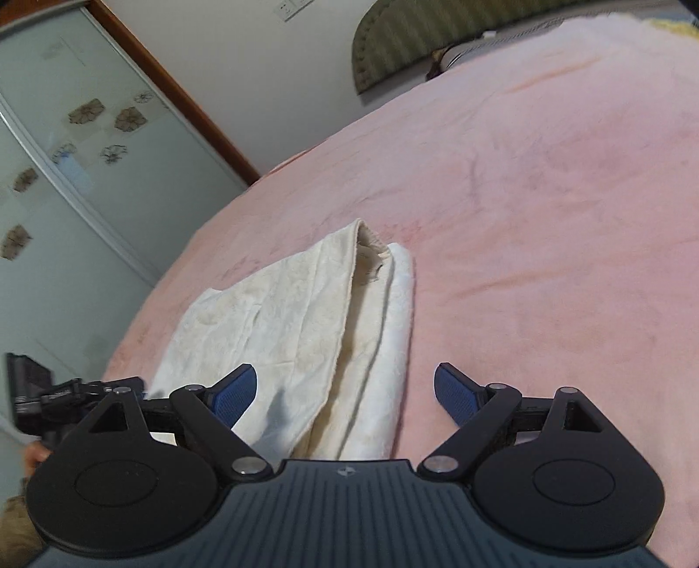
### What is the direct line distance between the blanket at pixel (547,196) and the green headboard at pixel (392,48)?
It's about 127.1 cm.

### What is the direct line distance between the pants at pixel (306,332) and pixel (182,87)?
It's about 181.0 cm.

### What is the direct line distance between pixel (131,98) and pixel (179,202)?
It's about 65.1 cm.

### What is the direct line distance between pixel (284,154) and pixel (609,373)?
It's about 171.6 cm.

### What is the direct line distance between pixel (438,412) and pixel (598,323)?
It's about 8.2 cm.

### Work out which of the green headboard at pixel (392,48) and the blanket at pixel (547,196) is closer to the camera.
The blanket, I think.

